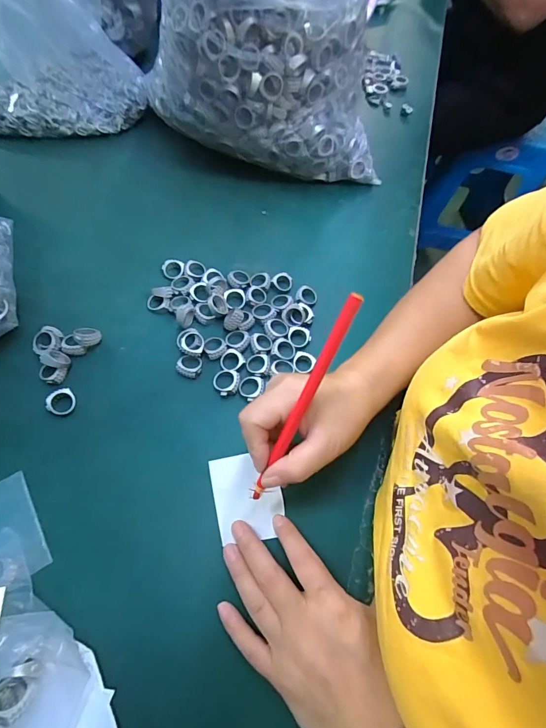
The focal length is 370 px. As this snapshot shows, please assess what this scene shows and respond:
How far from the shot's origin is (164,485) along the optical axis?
1.024ft

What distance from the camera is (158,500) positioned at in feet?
1.008

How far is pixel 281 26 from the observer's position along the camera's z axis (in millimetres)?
359

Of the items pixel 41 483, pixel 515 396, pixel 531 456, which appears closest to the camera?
pixel 531 456

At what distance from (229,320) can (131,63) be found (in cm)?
43.7

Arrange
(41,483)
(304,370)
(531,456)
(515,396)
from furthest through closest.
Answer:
(304,370)
(41,483)
(515,396)
(531,456)

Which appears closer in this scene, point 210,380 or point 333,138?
point 210,380

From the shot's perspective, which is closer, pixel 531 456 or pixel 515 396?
pixel 531 456

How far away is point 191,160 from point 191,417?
0.384 meters

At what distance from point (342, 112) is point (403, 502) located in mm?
445

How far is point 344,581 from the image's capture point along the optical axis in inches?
11.25

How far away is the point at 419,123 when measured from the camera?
573 mm

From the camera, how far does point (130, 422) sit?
0.329m

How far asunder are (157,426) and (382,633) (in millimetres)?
228

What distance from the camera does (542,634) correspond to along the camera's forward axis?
13.3cm

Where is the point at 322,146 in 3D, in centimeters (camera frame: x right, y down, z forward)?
(5.9, -25.9, 45.1)

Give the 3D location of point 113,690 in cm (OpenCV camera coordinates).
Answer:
(-10.6, 21.6, 23.5)

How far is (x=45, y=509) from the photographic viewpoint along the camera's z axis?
0.288 meters

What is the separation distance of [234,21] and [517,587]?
1.565 feet

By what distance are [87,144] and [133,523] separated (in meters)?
0.514

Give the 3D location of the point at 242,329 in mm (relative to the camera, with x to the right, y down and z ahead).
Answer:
(-33, -35, 384)

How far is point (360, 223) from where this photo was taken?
0.483m
